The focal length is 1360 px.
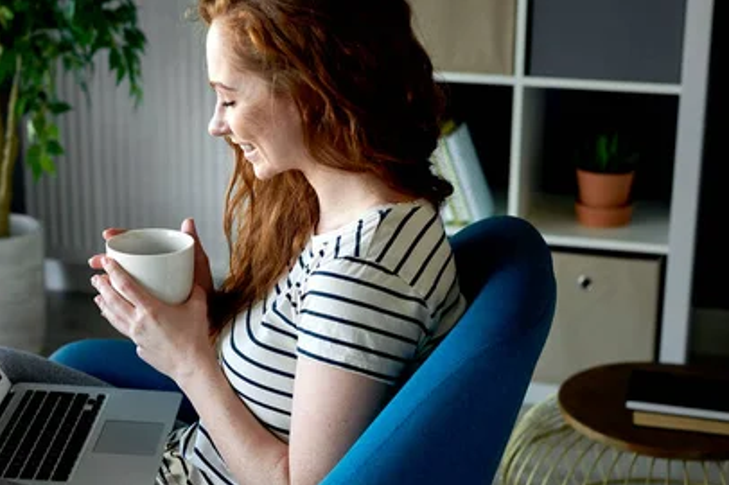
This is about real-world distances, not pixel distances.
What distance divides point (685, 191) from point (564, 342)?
17.4 inches

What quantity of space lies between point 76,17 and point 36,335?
0.88 metres

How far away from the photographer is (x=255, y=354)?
157cm

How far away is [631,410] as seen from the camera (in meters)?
2.36

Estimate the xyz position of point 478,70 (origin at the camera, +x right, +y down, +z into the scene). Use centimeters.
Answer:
(25, -38, 306)

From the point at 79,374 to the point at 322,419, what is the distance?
61 centimetres

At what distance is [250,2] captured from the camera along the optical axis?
1480 millimetres

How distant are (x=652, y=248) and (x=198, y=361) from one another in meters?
1.77

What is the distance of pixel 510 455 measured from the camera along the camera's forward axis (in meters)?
2.52

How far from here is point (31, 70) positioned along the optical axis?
3.13m

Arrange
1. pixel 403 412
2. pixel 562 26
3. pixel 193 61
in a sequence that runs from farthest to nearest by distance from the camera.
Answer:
1. pixel 193 61
2. pixel 562 26
3. pixel 403 412

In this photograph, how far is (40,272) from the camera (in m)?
3.49

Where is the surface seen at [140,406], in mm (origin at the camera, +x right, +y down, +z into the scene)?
(-305, 224, 1845)

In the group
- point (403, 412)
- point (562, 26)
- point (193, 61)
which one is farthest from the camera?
point (193, 61)

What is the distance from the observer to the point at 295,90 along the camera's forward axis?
1475 mm

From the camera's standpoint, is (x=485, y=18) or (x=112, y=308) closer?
(x=112, y=308)

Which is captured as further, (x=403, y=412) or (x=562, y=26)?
(x=562, y=26)

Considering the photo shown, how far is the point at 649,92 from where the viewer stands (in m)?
3.22

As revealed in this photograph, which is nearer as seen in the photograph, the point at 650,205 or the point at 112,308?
the point at 112,308

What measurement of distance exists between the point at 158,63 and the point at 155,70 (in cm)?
3

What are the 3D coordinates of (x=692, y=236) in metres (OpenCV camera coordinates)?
(0.72, -0.01, 3.04)

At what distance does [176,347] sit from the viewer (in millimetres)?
1513

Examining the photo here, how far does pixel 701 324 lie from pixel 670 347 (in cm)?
50
